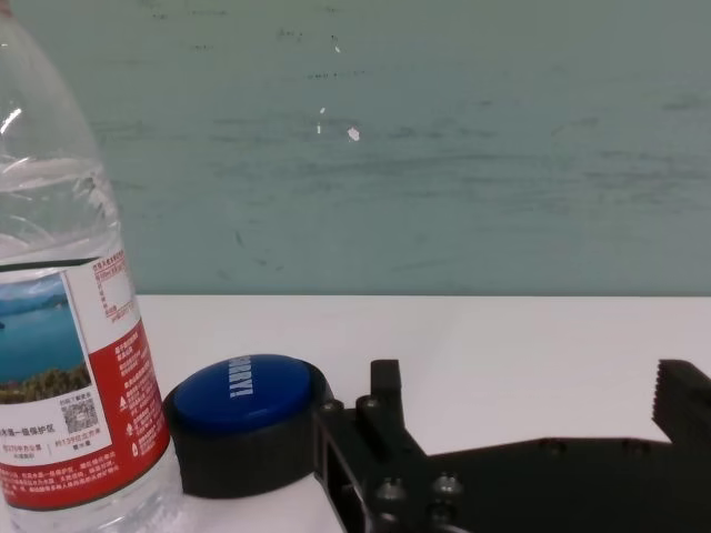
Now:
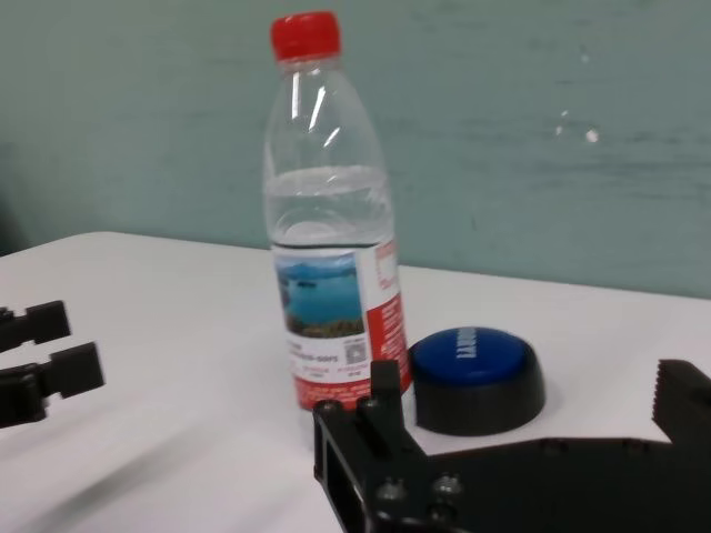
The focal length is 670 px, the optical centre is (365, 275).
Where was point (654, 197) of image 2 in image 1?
[424, 194]
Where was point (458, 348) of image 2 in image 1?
[231, 384]
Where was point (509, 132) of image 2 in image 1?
[266, 134]
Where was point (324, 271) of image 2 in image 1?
[16, 304]
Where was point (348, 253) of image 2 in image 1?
[50, 275]
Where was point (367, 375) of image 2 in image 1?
[101, 444]
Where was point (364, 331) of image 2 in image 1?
[90, 383]
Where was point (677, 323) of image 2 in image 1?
[462, 323]
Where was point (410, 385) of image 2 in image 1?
[169, 445]
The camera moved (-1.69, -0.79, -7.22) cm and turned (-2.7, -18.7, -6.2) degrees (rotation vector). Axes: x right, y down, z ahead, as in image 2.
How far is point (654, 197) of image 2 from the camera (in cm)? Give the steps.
Match in image 1: (424, 194)
Lens distortion: small
With the camera's turn undone = (424, 194) rotated by (2.7, 18.7, 6.2) degrees = (672, 173)
Parallax in y = 173 − 197 = -24 px
Pixels from centre = 173 − 275 = -102 px
Depth = (focal length × move down − pixels from centre × move ahead) / parallax = (670 × (-0.79) − (-102) × (-7.22)) / (-24) = (-529.3 − 736.44) / (-24) = -1265.74 / (-24) = 52.7 cm
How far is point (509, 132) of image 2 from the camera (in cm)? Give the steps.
Match in image 1: (266, 134)
Lens distortion: small
With the camera's turn undone = (266, 134) rotated by (2.7, 18.7, 6.2) degrees = (505, 101)
Parallax in y = 101 − 132 = -31 px
Pixels from centre = 101 − 275 = -174 px
Depth = (focal length × move down − pixels from centre × move ahead) / parallax = (670 × (-0.79) − (-174) × (-7.22)) / (-31) = (-529.3 − 1256.28) / (-31) = -1785.58 / (-31) = 57.6 cm
